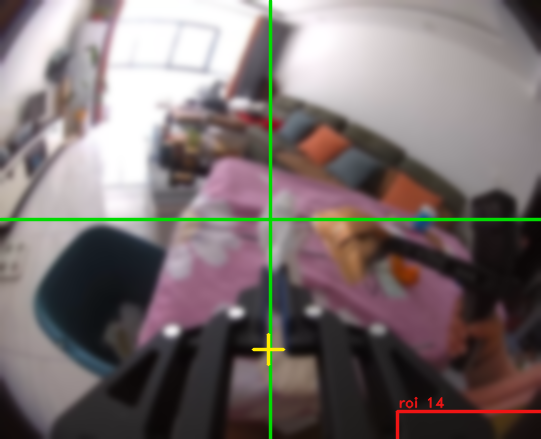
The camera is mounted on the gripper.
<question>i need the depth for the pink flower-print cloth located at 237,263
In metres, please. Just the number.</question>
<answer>0.225</answer>
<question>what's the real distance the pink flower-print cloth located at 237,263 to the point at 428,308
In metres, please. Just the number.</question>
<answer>0.329</answer>
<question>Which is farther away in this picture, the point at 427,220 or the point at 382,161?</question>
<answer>point at 382,161</answer>
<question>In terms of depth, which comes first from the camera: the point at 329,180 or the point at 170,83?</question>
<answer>point at 329,180</answer>
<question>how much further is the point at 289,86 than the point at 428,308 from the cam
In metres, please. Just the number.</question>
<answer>2.524</answer>
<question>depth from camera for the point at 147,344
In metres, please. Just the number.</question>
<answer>0.054</answer>
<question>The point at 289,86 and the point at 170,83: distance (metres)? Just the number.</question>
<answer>2.638</answer>
